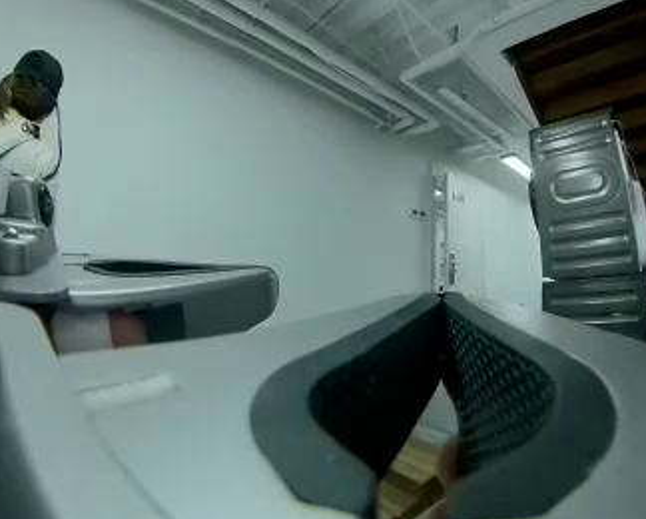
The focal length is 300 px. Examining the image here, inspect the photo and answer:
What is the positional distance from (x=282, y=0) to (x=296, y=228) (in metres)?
1.562

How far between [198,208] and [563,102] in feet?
8.581

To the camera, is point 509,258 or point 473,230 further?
point 509,258

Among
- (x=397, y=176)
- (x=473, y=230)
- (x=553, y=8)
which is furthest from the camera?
(x=473, y=230)

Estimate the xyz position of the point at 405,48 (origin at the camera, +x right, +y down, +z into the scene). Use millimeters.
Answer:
(524, -1558, 1842)

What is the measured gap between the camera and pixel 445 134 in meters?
2.892

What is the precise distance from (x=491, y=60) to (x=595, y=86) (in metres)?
0.847

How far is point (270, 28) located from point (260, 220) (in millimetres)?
1230

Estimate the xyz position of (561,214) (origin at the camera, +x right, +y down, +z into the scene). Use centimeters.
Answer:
(111.6, -14.4, 114.2)

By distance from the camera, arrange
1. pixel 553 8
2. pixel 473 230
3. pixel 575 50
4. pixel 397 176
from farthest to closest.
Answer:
pixel 473 230 → pixel 397 176 → pixel 575 50 → pixel 553 8

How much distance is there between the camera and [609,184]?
36.37 inches

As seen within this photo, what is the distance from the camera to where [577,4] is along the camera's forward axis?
79.8 centimetres

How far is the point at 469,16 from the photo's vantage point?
4.491 feet

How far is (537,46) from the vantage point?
1282 millimetres

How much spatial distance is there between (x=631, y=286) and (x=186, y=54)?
2.774 m

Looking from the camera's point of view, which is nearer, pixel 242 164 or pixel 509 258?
pixel 242 164

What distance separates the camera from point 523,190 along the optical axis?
4035 mm

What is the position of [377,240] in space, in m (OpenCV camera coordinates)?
(0.446, -0.148, 2.563)

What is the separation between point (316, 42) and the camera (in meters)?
1.627

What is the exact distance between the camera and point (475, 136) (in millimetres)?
2676

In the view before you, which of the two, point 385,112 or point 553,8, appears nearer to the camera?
point 553,8

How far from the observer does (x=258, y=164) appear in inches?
80.13

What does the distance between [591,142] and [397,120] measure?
5.802ft
